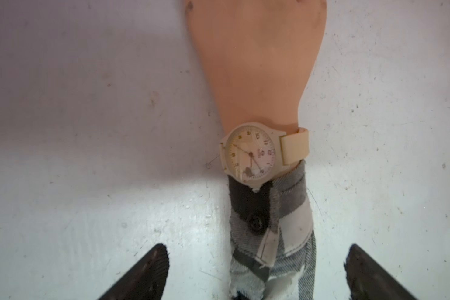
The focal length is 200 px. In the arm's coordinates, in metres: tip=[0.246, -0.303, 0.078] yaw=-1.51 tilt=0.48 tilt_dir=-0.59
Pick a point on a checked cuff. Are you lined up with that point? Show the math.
Checked cuff: pixel (277, 210)
Where the gripper would land: (240, 230)
Gap right in the image ≈ 0.019 m
Gap up in the image ≈ 0.013 m
Image right, in the arm's axes = (cos(yaw), sin(yaw)) = (cos(-1.51), sin(-1.51)) = (0.061, -0.998)
Image up, in the arm's axes = (-sin(yaw), cos(yaw)) = (0.998, 0.061)
Move = gap right × image right + gap up × image up = 0.019 × (0.061, -0.998) + 0.013 × (0.998, 0.061) = (0.014, -0.018) m
Target = tip + move = (0.246, -0.303) + (0.014, -0.018) = (0.260, -0.321) m
Distance to move = √(0.014² + (-0.018)²) = 0.023 m
Lined up (within 0.02 m)? 0.023 ≥ 0.02, so no
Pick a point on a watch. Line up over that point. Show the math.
Watch: pixel (250, 154)
Where the gripper would land: (240, 230)
Gap right in the image ≈ 0.005 m
Gap up in the image ≈ 0.042 m
Image right, in the arm's axes = (cos(yaw), sin(yaw)) = (cos(-1.51), sin(-1.51)) = (0.061, -0.998)
Image up, in the arm's axes = (-sin(yaw), cos(yaw)) = (0.998, 0.061)
Move = gap right × image right + gap up × image up = 0.005 × (0.061, -0.998) + 0.042 × (0.998, 0.061) = (0.042, -0.002) m
Target = tip + move = (0.246, -0.303) + (0.042, -0.002) = (0.288, -0.305) m
Distance to move = √(0.042² + (-0.002)²) = 0.042 m
Lined up to begin with (within 0.02 m)? 0.042 ≥ 0.02, so no
